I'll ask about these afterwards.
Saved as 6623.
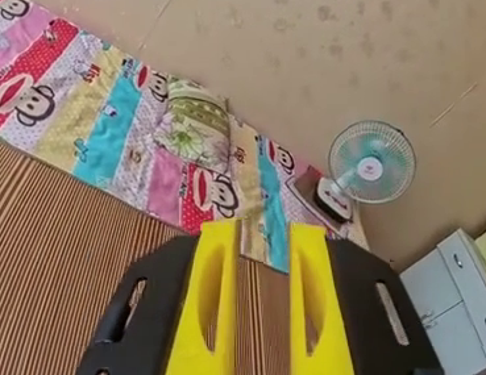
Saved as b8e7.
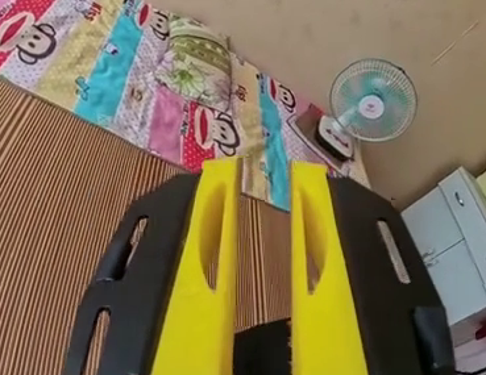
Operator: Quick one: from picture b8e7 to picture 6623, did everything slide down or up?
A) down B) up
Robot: A) down
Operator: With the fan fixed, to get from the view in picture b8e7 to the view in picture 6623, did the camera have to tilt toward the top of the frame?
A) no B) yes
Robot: B) yes
